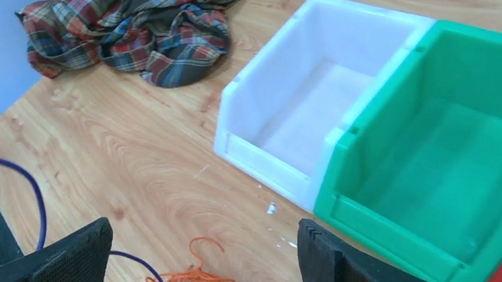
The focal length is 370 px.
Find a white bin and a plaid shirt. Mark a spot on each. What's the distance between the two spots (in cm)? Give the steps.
White bin: at (298, 93), depth ≈ 40.2 cm
Plaid shirt: at (144, 24), depth ≈ 48.8 cm
Gap across the image ≈ 22.0 cm
Depth gap = 48.8 - 40.2 = 8.6 cm
Distance = √(gap across the image² + depth gap²) = √(22.0² + 8.6²) = 23.6 cm
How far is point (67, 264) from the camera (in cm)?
10.3
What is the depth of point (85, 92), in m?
0.548
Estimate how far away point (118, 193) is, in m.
0.426
